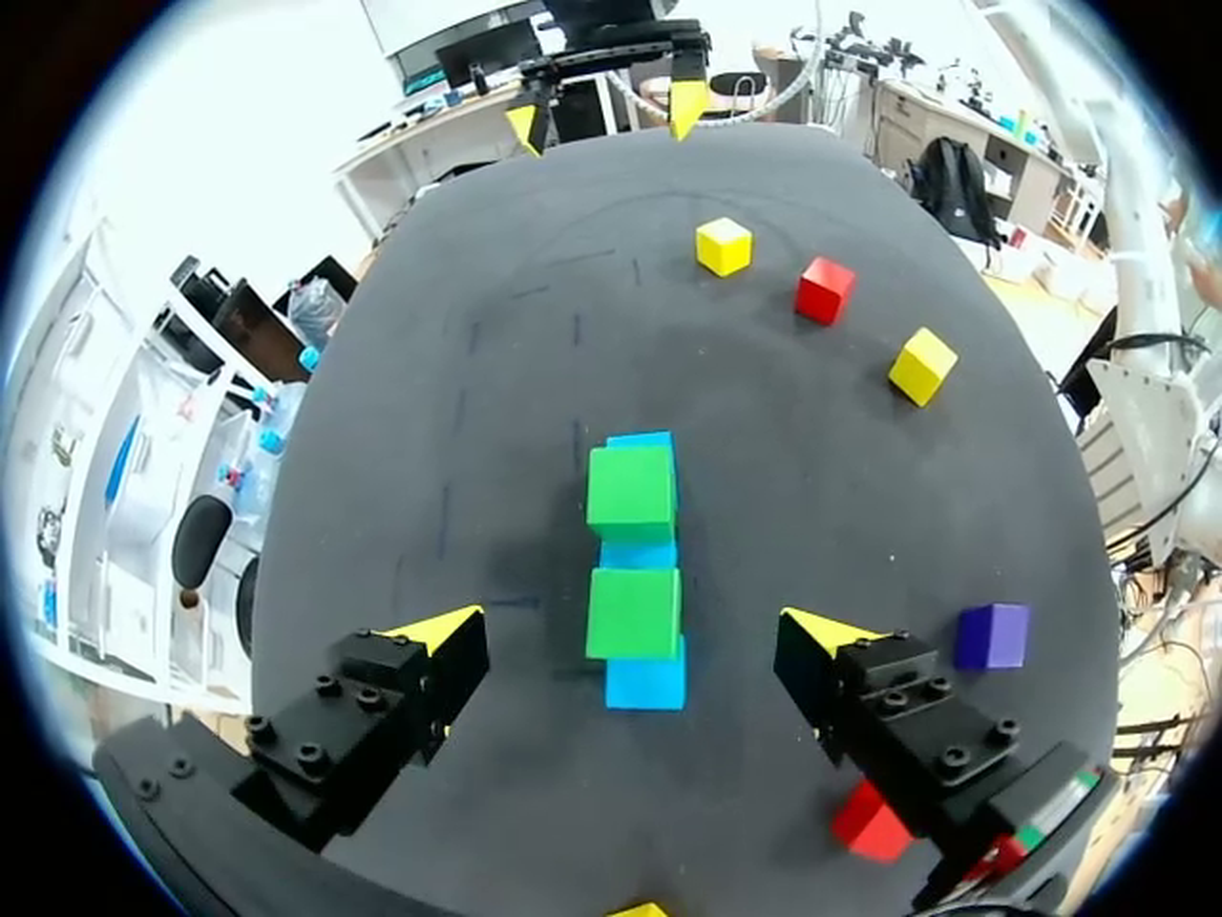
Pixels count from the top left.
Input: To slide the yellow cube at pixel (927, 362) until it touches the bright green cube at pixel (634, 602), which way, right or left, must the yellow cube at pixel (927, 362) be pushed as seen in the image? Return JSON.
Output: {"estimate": "left"}
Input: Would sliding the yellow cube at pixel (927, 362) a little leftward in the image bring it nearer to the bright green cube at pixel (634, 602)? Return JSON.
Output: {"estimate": "yes"}
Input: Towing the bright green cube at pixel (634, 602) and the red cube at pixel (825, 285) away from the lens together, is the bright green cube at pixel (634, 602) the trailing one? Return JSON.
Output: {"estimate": "yes"}
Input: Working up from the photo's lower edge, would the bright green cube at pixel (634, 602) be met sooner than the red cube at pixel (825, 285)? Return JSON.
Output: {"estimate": "yes"}
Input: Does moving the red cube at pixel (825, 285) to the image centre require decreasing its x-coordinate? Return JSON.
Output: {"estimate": "yes"}
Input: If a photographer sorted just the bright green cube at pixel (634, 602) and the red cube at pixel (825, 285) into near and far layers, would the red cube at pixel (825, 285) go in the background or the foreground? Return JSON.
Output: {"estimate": "the background"}
